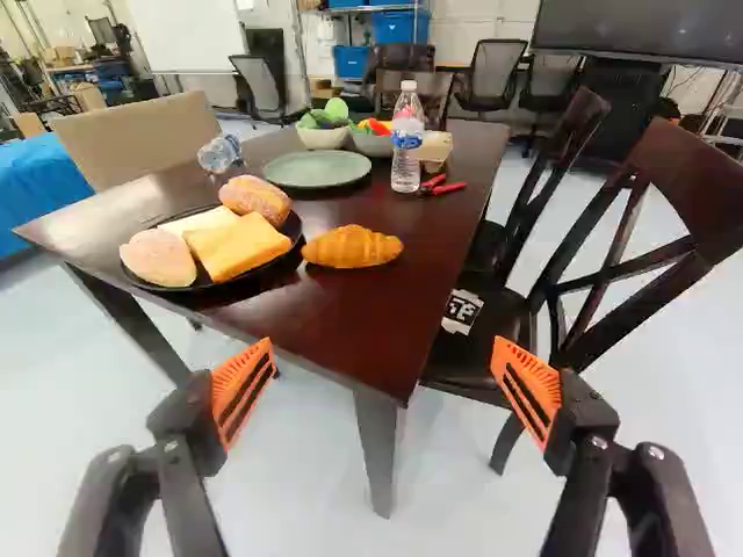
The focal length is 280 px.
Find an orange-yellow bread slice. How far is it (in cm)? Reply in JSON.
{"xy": [230, 250], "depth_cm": 36.9}
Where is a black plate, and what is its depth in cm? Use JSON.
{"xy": [287, 226], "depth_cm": 47.0}
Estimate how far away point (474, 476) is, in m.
0.807
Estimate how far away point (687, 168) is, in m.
0.391
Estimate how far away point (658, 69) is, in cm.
206.9
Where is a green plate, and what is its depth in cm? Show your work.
Pixel: (303, 168)
Edges: (262, 169), (369, 169)
Size in pixels = 369 - 262 = 107 px
Real size: about 25.0 cm
Distance = focal length * real size / size in pixels = 280 * 25.0 / 107 = 65.4 cm
